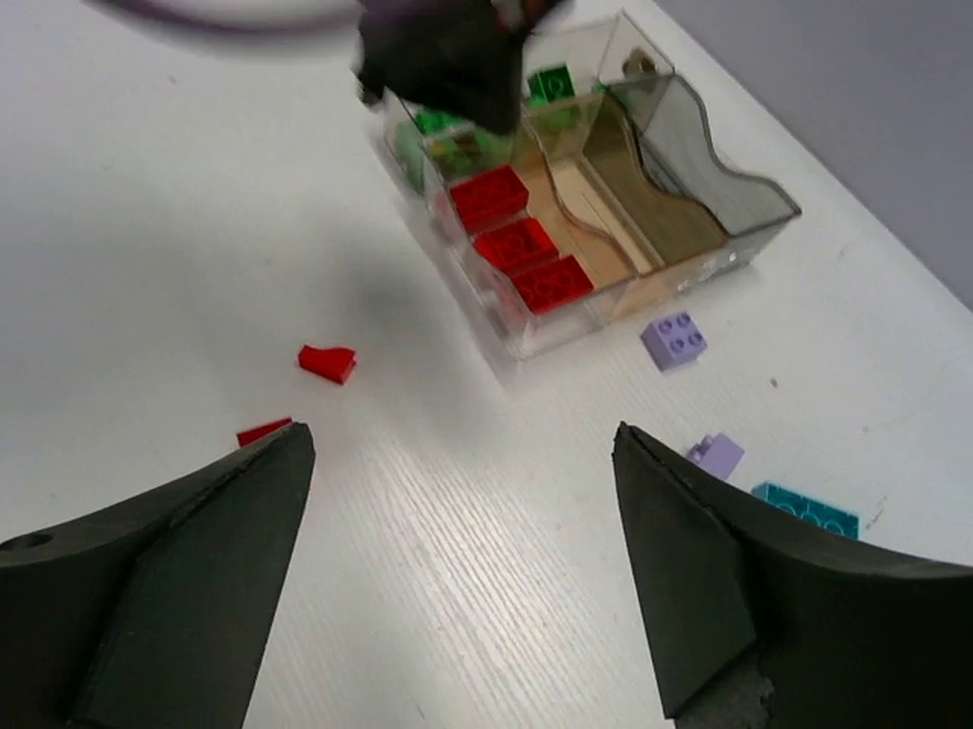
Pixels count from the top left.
> From the camera's view, does putting your hand on the left side of the lilac brick at pixel 674,340 and pushing move the lilac brick at pixel 674,340 toward the small red lego at pixel 491,196?
No.
> In this photo, which way should my eyes move to go from the lilac brick at pixel 674,340 to the small red lego at pixel 491,196, right or left?
Left.
